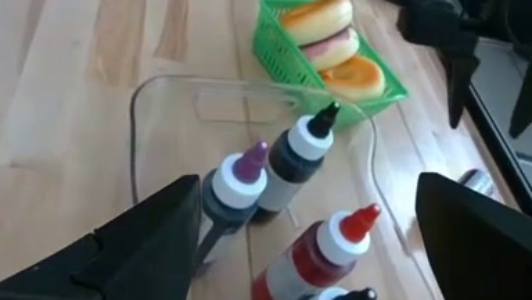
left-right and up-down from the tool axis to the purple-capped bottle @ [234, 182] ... 33 mm left, 59 mm down
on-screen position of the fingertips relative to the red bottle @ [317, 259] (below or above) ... above
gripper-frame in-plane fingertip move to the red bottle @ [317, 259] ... 12 mm right, 106 mm down
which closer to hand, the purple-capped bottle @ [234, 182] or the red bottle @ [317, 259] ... the purple-capped bottle
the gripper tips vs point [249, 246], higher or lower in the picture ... higher
